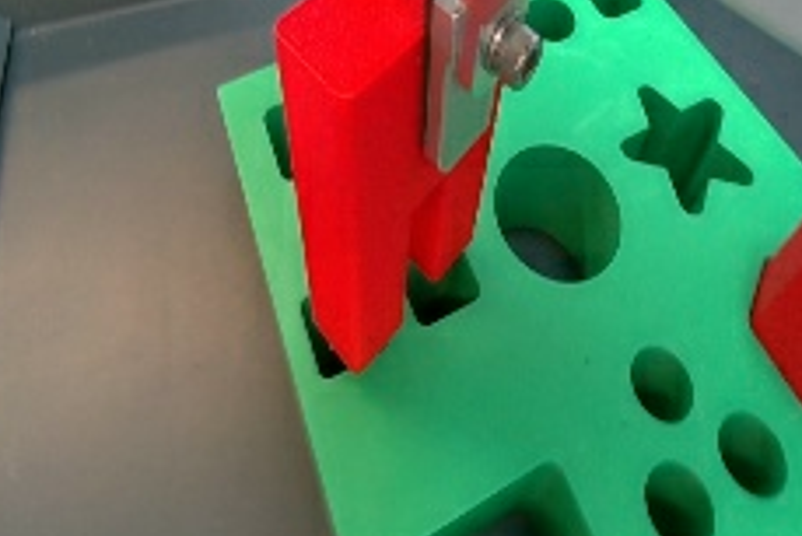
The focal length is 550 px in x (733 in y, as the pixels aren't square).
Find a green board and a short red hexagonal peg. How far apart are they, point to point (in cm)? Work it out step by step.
Green board: pixel (583, 432), depth ~ 18.7 cm
Short red hexagonal peg: pixel (800, 303), depth ~ 18.3 cm
Difference in the image plane ~ 8.0 cm
Depth difference = 18.7 - 18.3 = 0.4 cm
Distance = sqrt(difference in the image plane**2 + depth difference**2) = sqrt(8.0**2 + 0.4**2) = 8.0 cm
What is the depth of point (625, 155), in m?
0.252
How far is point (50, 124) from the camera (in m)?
0.311
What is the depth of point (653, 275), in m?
0.214
